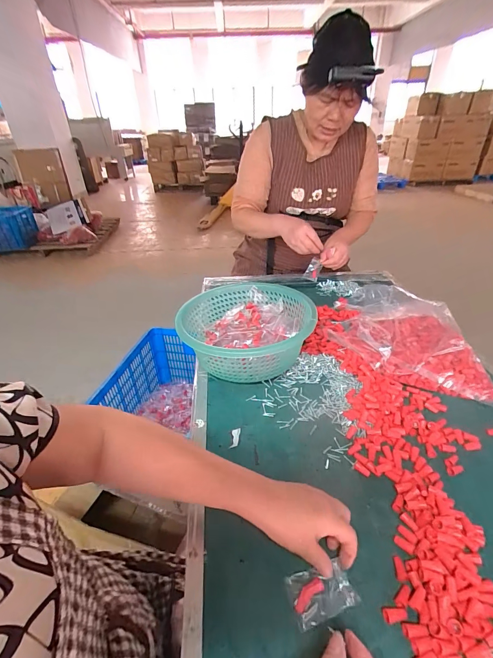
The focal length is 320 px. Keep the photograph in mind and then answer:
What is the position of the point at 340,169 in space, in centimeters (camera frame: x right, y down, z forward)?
(31.6, -53.4, 107.0)

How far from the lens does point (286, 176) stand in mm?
1077

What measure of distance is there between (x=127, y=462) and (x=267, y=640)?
225 millimetres

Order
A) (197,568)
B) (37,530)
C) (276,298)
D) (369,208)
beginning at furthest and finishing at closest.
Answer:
(369,208) > (276,298) > (197,568) > (37,530)

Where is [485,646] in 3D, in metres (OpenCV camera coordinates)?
(0.227, 0.301, 0.302)

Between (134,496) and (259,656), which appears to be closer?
(259,656)

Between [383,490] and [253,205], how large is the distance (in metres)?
0.908

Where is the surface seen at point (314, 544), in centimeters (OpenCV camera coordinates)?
(7.1, 22.7, 33.6)

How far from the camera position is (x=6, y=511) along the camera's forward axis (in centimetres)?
21.8

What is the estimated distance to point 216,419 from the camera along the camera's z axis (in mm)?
549

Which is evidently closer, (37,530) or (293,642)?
(37,530)

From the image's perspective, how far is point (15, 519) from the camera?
21.8 cm

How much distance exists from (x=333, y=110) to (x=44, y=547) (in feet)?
3.507

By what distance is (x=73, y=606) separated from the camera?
230mm

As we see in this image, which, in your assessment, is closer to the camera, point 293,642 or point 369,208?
point 293,642

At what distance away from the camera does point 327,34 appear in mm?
843

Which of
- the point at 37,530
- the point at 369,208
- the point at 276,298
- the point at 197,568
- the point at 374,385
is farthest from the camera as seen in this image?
the point at 369,208

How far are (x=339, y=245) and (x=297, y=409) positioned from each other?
0.577m

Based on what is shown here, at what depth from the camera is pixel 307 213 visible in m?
1.102

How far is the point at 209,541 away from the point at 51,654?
21.6 centimetres

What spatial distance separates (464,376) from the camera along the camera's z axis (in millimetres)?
587

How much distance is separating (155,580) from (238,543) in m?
0.153

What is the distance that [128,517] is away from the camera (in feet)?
3.883
